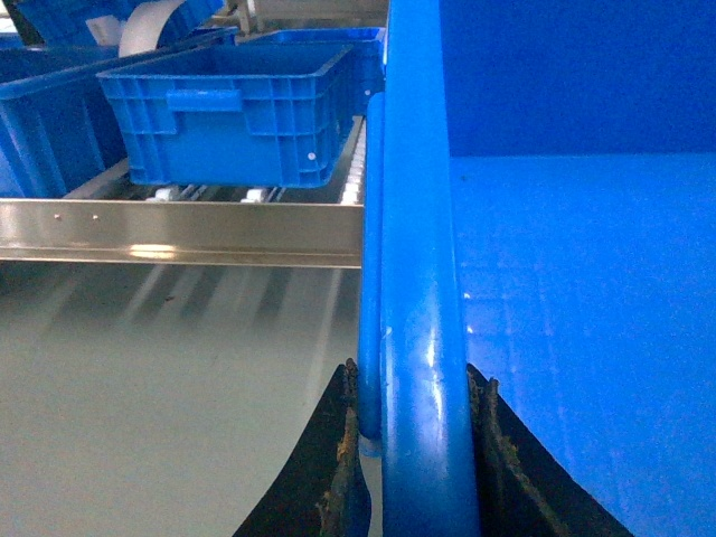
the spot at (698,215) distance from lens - 28.1cm
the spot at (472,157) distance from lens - 30.9cm
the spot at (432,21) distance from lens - 13.6cm
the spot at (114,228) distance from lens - 62.0cm
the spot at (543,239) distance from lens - 27.2cm
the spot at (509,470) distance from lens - 6.8cm
